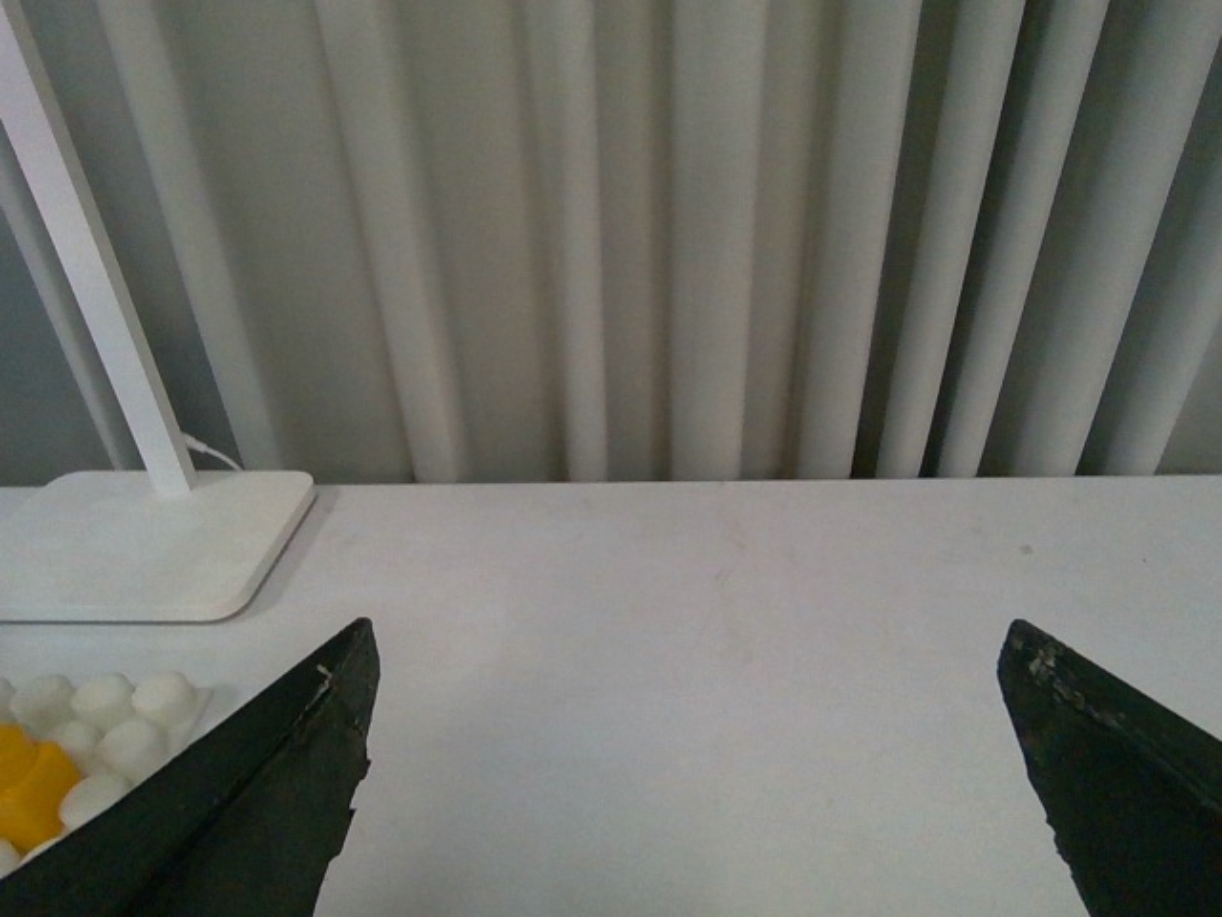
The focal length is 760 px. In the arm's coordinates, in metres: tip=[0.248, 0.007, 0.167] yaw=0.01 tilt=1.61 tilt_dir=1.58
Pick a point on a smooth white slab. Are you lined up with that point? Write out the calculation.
Smooth white slab: at (669, 698)
Spot straight below the gripper: below the image
Error right in the image ≈ 0.015 m
Error up in the image ≈ 0.225 m
Image right, in the arm's axes = (cos(yaw), sin(yaw)) = (cos(0.01), sin(0.01)) = (1.000, 0.010)
Image up, in the arm's axes = (-sin(yaw), cos(yaw)) = (-0.010, 1.000)
Move = error right × image right + error up × image up = 0.015 × (1.000, 0.010) + 0.225 × (-0.010, 1.000) = (0.013, 0.225) m
New position = tip + move = (0.248, 0.007) + (0.013, 0.225) = (0.261, 0.232) m
Distance to move = √(0.013² + 0.225²) = 0.225 m
Lined up (within 0.02 m)? 0.225 ≥ 0.02, so no
